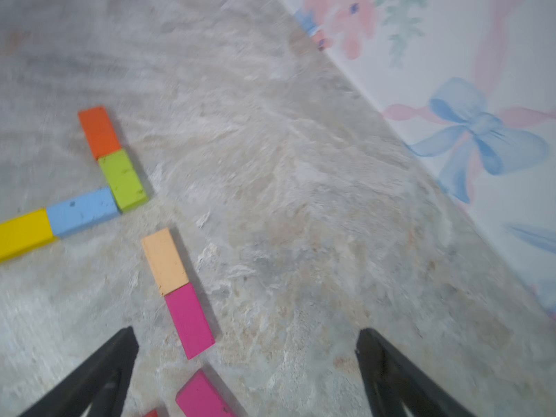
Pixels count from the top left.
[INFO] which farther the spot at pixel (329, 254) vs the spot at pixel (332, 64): spot at pixel (332, 64)
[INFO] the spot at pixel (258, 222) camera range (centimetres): 29.0
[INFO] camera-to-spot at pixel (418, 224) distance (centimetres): 37.3
